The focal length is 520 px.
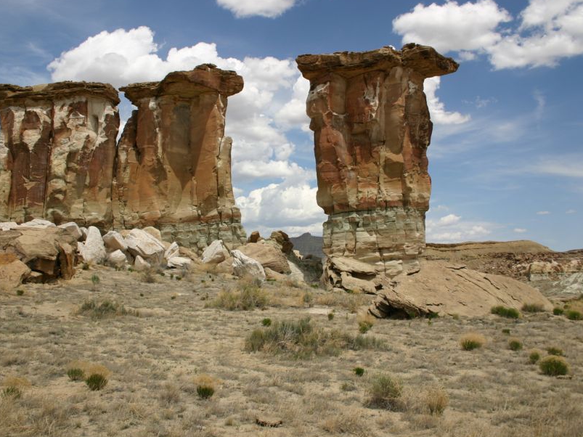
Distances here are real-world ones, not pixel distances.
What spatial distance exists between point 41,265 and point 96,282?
2168 millimetres

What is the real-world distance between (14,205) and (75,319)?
870 inches

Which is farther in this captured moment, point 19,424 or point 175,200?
point 175,200

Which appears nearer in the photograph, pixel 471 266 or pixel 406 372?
pixel 406 372

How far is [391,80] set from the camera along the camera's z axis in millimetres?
28185

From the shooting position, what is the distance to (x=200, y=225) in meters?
31.9

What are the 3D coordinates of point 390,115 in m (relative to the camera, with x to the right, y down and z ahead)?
(5.33, -5.60, 28.33)

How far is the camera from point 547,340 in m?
12.4

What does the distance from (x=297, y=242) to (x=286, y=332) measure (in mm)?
56408

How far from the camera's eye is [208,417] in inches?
274

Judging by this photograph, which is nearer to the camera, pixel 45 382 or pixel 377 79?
pixel 45 382

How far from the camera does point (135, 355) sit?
9.86 m

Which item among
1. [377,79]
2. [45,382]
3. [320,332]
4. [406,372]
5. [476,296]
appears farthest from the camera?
[377,79]

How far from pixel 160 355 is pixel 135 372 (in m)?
1.44

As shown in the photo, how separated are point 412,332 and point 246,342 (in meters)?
4.62

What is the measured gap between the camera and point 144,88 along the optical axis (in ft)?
108

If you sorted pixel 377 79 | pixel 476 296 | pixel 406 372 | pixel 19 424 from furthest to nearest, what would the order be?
pixel 377 79 → pixel 476 296 → pixel 406 372 → pixel 19 424

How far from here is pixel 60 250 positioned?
1909 cm

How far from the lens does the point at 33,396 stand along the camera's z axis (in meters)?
7.12

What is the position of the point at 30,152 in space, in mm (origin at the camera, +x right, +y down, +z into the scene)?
(-16021, -4085, 31867)

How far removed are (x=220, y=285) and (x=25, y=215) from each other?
54.5 ft

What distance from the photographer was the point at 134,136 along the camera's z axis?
3395cm

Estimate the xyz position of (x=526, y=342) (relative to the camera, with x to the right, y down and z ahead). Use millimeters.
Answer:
(5451, 2868, 12213)
